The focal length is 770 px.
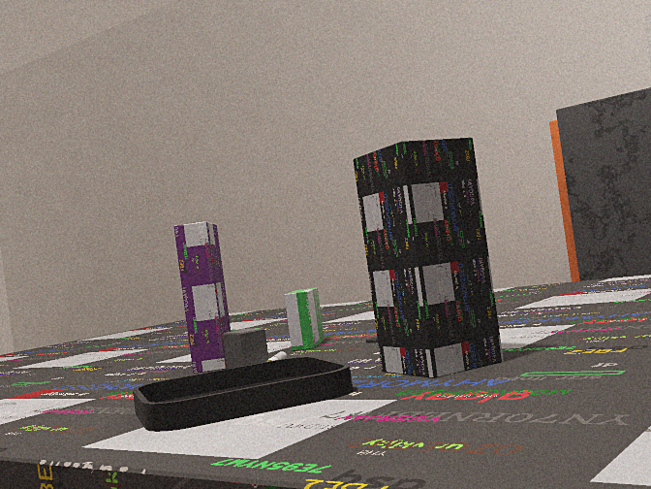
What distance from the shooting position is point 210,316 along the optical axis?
2.880 feet

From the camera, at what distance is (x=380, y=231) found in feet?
2.206

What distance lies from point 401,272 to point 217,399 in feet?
0.615

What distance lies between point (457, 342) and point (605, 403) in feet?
0.623

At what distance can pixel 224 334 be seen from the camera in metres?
0.857

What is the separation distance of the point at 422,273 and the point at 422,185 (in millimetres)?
72

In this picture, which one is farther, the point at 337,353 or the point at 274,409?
the point at 337,353

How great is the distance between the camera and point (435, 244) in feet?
2.085

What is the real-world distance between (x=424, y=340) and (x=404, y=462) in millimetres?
244

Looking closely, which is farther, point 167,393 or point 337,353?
point 337,353

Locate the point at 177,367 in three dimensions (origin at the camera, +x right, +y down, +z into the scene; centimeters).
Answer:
(-18.3, 15.2, 96.2)

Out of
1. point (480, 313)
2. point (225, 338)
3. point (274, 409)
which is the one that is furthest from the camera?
point (225, 338)

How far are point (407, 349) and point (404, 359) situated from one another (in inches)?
0.43

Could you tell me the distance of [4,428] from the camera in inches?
26.58

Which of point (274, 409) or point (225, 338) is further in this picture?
point (225, 338)

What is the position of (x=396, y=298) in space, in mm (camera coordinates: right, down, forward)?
(61, 46, 660)

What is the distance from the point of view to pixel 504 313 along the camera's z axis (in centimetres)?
106.4

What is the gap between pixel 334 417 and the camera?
0.525 meters

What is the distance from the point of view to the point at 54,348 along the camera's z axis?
5.316 feet

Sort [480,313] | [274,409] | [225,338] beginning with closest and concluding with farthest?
[274,409], [480,313], [225,338]

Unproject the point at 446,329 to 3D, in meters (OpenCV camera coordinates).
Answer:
(0.099, 0.070, 0.634)

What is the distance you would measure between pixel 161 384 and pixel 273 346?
1.214 feet

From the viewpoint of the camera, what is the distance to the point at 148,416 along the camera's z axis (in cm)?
56.9
